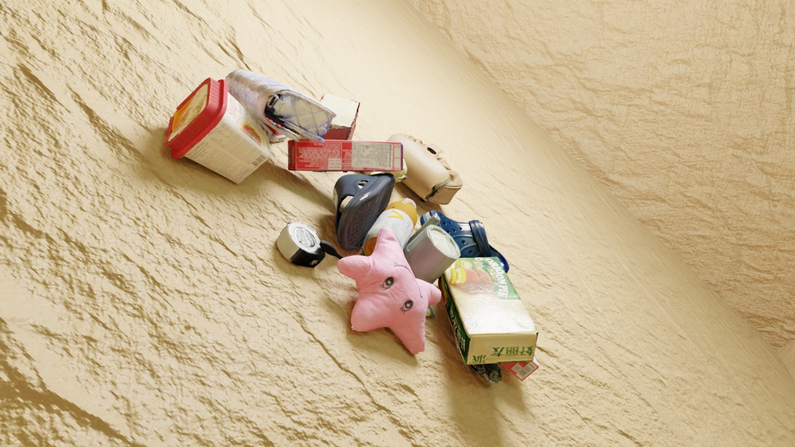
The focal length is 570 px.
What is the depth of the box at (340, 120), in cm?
116.3
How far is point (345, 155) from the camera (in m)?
1.01
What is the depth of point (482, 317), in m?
0.95
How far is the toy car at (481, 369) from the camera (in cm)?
96.4
